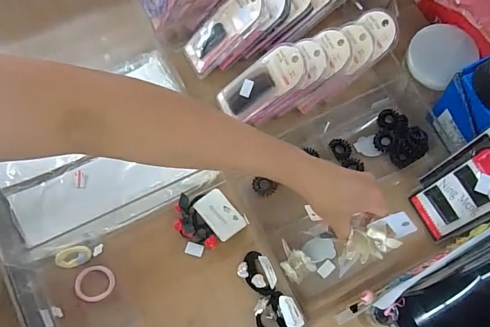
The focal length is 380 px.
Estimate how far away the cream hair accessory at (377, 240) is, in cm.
43.8
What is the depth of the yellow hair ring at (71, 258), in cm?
50.5
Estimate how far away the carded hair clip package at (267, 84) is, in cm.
54.4
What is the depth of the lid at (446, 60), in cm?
53.2
